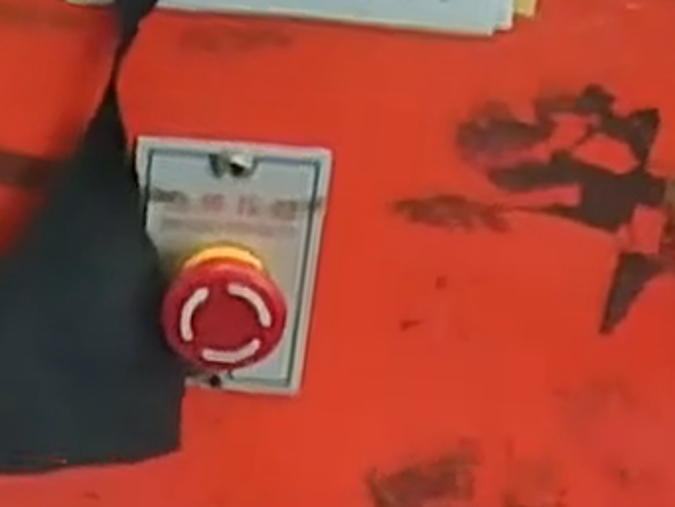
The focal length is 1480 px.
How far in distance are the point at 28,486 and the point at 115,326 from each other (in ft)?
0.318

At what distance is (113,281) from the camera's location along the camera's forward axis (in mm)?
447

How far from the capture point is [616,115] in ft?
1.499

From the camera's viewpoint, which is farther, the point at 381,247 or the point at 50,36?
the point at 381,247

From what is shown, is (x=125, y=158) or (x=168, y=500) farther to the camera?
(x=168, y=500)

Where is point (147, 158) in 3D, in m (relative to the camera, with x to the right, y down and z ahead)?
(-0.058, -0.029, 0.445)

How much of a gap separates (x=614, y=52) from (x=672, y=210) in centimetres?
6.0

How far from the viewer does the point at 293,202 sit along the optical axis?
462 millimetres

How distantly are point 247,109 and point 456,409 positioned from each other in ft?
0.442

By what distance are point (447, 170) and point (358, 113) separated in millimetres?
34

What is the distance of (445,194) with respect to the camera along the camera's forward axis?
46.8cm

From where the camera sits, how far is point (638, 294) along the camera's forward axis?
491 millimetres

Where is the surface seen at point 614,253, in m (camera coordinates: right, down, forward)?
(0.087, 0.000, 0.483)

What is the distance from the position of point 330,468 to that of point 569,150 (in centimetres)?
14.1

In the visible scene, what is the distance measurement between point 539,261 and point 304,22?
11.2cm

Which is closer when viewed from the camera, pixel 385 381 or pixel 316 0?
pixel 316 0

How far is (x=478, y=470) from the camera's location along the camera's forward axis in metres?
0.523

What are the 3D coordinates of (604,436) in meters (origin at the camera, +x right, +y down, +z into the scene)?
(0.090, 0.062, 0.520)

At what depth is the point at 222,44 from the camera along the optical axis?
43.3 cm

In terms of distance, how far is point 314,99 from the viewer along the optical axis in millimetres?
449

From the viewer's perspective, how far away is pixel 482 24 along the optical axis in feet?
1.437
